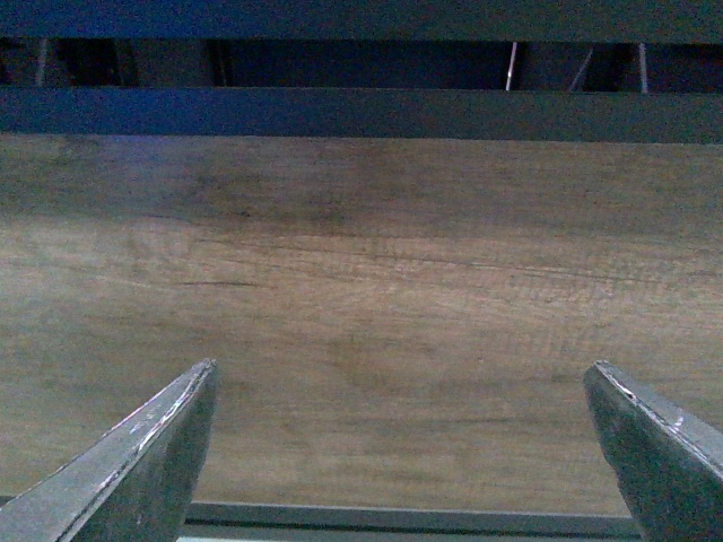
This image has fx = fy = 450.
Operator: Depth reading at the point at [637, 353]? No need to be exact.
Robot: 345 millimeters
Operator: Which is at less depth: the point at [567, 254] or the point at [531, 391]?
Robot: the point at [567, 254]
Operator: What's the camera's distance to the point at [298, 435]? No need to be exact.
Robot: 409 millimeters
